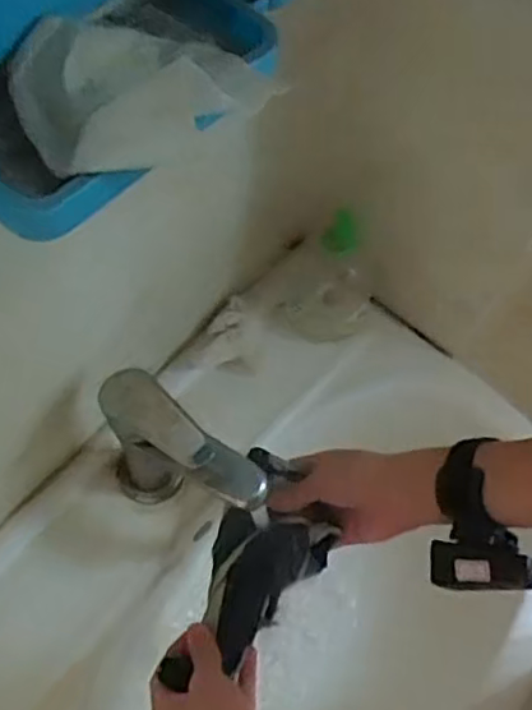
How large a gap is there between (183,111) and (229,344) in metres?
0.445

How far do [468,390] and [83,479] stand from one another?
382 mm

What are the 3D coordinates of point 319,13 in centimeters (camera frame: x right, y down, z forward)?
(4.1, -25.9, 56.0)

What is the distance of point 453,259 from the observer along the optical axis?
0.879 m

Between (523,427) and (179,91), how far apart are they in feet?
1.913

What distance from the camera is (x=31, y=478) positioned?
0.682m

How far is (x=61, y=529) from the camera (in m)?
0.664

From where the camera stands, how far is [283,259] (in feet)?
2.661

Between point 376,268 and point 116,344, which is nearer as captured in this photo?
point 116,344

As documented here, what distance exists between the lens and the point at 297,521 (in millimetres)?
640

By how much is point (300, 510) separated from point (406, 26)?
15.48 inches

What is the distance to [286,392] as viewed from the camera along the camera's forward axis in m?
0.764

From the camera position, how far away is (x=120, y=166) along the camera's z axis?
0.984 ft

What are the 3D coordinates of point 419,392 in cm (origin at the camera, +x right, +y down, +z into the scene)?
(15.5, 3.7, 77.6)

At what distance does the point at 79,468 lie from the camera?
69.1 centimetres

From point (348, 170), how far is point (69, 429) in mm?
365

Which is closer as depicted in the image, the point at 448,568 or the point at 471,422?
the point at 448,568

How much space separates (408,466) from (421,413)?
206 millimetres

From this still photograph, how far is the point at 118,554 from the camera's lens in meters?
0.666

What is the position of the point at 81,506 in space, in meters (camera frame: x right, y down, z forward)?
(-0.161, 0.131, 0.681)

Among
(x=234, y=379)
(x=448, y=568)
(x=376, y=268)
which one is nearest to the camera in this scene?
(x=448, y=568)

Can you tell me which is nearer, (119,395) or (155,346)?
(119,395)

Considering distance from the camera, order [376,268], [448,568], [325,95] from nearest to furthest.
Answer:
[448,568] < [325,95] < [376,268]
